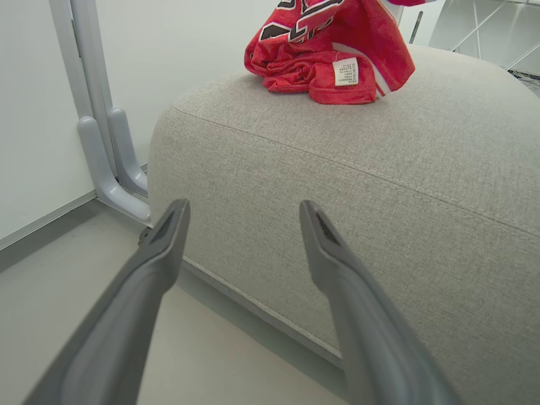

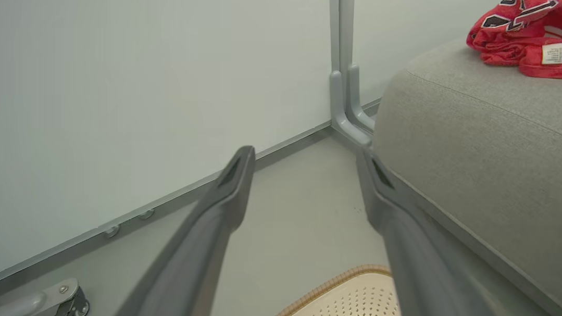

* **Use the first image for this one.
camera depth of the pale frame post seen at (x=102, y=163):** 52.8 centimeters.
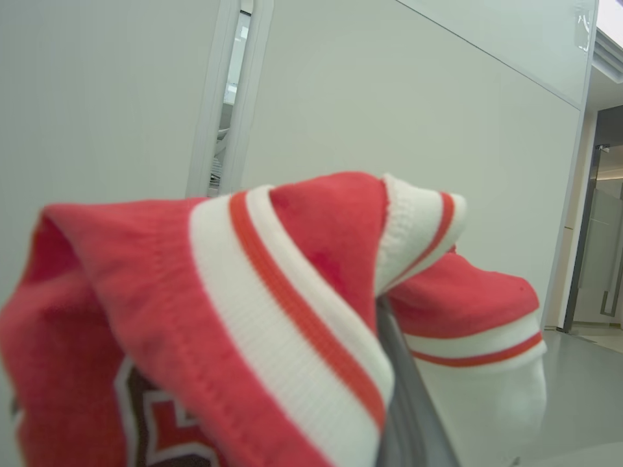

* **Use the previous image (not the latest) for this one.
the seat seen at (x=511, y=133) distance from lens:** 31.6 centimeters.
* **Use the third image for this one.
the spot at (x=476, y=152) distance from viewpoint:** 77.8 centimeters.
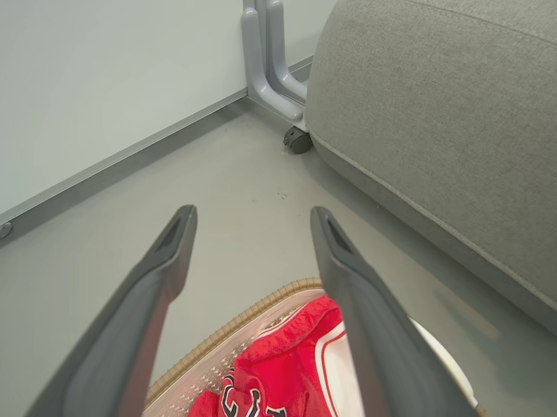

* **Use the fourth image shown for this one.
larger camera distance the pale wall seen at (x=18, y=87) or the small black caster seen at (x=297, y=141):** The small black caster.
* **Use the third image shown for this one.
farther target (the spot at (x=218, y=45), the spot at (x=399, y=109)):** The spot at (x=399, y=109).
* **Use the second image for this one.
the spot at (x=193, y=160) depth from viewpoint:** 63.0 centimeters.
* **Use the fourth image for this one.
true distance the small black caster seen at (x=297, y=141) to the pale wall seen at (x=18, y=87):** 47.3 centimeters.
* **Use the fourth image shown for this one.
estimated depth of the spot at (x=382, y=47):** 32.6 centimeters.
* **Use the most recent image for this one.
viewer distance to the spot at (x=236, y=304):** 42.6 centimeters.
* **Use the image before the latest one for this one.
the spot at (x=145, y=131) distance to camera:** 54.0 centimeters.
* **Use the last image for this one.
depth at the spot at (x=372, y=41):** 33.2 centimeters.
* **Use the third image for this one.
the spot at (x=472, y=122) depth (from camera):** 76.5 centimeters.
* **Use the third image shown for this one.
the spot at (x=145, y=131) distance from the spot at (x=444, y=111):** 63.5 centimeters.
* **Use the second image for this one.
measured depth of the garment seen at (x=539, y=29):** 32.2 centimeters.
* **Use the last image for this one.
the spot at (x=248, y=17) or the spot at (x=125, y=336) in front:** The spot at (x=125, y=336).
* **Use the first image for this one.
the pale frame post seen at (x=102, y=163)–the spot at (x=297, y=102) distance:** 43.5 centimeters.
